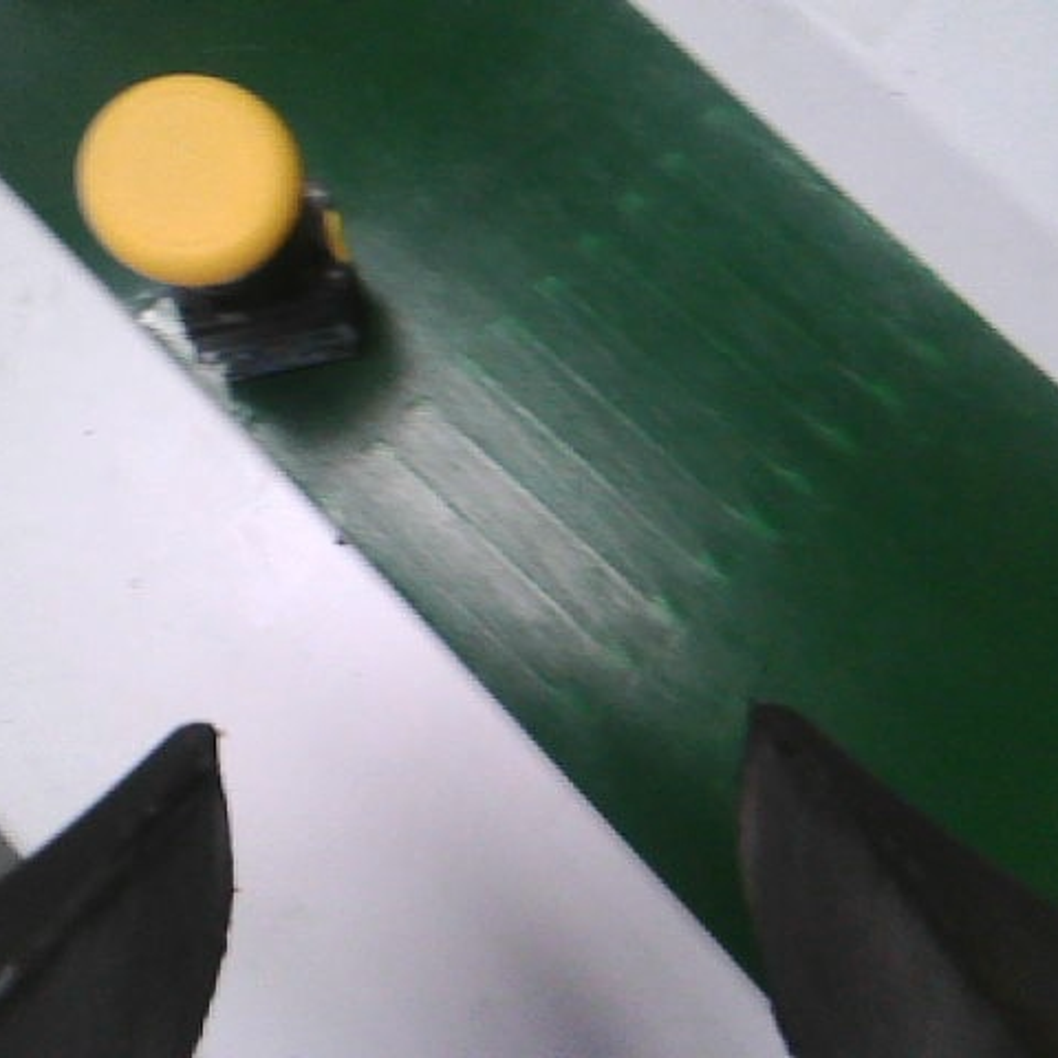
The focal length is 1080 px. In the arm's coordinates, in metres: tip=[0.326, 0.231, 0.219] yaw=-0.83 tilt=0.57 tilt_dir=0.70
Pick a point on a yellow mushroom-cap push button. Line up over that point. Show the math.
Yellow mushroom-cap push button: pixel (199, 197)
Spot straight below the gripper: (485, 759)
Offset right in the picture ≈ -0.041 m
Offset up in the picture ≈ 0.083 m
Picture right, in the arm's axes = (cos(yaw), sin(yaw)) = (cos(-0.83), sin(-0.83)) = (0.675, -0.738)
Picture up, in the arm's axes = (-sin(yaw), cos(yaw)) = (0.738, 0.675)
Move = offset right × picture right + offset up × picture up = -0.041 × (0.675, -0.738) + 0.083 × (0.738, 0.675) = (0.034, 0.086) m
Goal = tip + move = (0.326, 0.231) + (0.034, 0.086) = (0.360, 0.317) m
Distance to move = √(0.034² + 0.086²) = 0.092 m
Lined up to begin with (within 0.02 m)? 0.092 ≥ 0.02, so no
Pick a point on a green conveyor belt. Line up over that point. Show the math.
Green conveyor belt: pixel (673, 441)
Spot straight below the gripper: (485, 759)
Offset right in the picture ≈ 0.045 m
Offset up in the picture ≈ 0.074 m
Picture right, in the arm's axes = (cos(yaw), sin(yaw)) = (cos(-0.83), sin(-0.83)) = (0.675, -0.738)
Picture up, in the arm's axes = (-sin(yaw), cos(yaw)) = (0.738, 0.675)
Move = offset right × picture right + offset up × picture up = 0.045 × (0.675, -0.738) + 0.074 × (0.738, 0.675) = (0.085, 0.017) m
Goal = tip + move = (0.326, 0.231) + (0.085, 0.017) = (0.411, 0.248) m
Distance to move = √(0.085² + 0.017²) = 0.087 m
Lined up to begin with (within 0.02 m)? 0.087 ≥ 0.02, so no
